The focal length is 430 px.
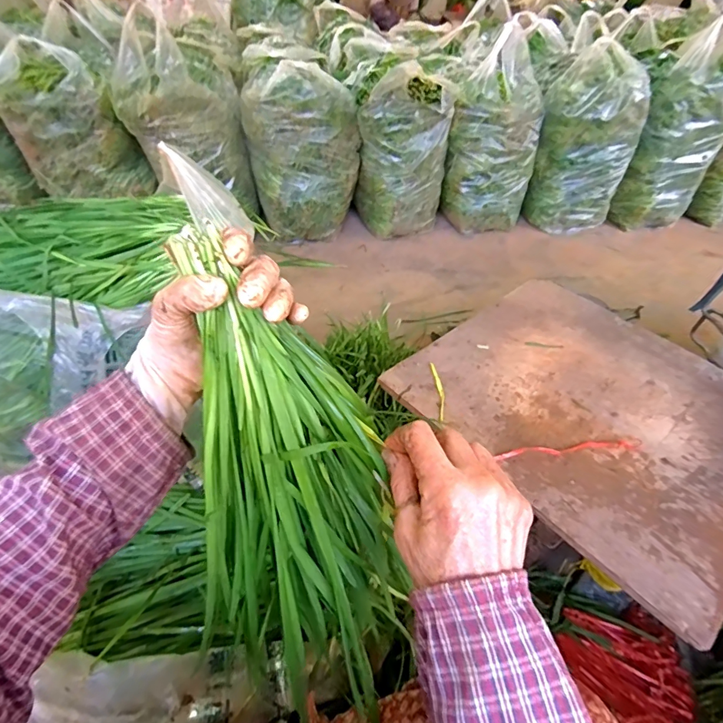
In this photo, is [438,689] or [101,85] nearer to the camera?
[438,689]

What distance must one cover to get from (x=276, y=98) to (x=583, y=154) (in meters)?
1.016

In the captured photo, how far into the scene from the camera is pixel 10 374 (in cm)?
62.1

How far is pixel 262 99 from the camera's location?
1.220 m

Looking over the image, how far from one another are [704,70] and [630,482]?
1529mm

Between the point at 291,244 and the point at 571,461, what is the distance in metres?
1.230

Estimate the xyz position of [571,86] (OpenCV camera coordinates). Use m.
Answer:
(0.661, -0.865, 1.342)

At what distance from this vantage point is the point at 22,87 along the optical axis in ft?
3.725

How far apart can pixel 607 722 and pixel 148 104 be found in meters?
1.490

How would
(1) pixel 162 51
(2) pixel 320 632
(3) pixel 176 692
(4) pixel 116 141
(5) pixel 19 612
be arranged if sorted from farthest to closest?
(4) pixel 116 141 → (1) pixel 162 51 → (3) pixel 176 692 → (2) pixel 320 632 → (5) pixel 19 612

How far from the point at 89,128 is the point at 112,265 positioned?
0.946m

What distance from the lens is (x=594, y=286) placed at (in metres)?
1.429

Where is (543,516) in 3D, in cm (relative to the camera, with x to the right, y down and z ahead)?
(20.0, 17.0, 46.8)

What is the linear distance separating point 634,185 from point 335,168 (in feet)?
3.557

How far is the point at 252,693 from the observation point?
489 mm

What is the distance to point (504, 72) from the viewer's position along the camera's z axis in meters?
1.293

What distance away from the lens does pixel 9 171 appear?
4.285ft

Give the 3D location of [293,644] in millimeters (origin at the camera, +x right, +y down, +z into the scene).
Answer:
(-55, 229, 344)

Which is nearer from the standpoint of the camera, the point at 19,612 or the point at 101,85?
the point at 19,612

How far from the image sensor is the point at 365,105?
125.9 cm

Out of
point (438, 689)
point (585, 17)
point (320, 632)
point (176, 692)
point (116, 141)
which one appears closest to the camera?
point (438, 689)

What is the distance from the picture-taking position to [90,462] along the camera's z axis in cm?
29.4

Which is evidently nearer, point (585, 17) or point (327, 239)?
point (327, 239)
